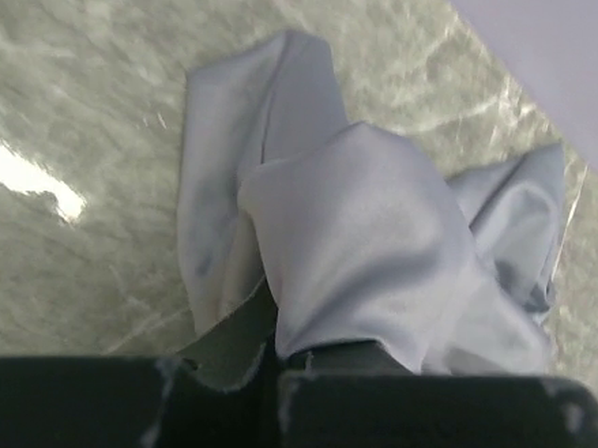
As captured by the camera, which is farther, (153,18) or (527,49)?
(527,49)

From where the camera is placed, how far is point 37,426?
33 millimetres

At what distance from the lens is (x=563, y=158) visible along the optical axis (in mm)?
454

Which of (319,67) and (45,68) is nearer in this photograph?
(45,68)

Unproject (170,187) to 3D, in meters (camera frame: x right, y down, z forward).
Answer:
(-0.072, -0.021, 0.306)

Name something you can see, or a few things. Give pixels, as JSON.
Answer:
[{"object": "grey fabric", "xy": [353, 243]}]

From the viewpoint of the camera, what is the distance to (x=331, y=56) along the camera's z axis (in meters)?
0.35

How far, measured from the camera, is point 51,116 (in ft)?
0.91

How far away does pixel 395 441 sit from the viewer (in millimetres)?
31

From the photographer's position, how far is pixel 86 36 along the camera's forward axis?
28.4 cm

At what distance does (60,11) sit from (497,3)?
0.29 meters

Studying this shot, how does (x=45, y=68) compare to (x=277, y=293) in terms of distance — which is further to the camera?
(x=45, y=68)

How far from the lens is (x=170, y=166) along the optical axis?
30.6 cm

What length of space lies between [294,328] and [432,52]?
1.129 feet

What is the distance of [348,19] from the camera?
35.5cm

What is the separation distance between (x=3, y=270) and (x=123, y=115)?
100 mm

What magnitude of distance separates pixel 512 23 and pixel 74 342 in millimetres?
363

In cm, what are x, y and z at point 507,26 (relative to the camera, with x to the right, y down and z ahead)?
(15.9, -15.0, 39.1)
